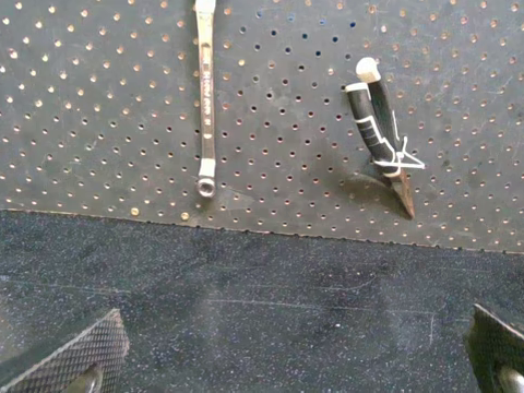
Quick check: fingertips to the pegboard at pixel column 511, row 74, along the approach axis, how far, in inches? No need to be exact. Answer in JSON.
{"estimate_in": 10}
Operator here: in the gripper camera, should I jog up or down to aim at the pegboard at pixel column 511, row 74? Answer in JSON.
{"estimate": "up"}
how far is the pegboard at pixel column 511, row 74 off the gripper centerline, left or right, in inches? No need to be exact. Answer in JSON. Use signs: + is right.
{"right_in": 7}
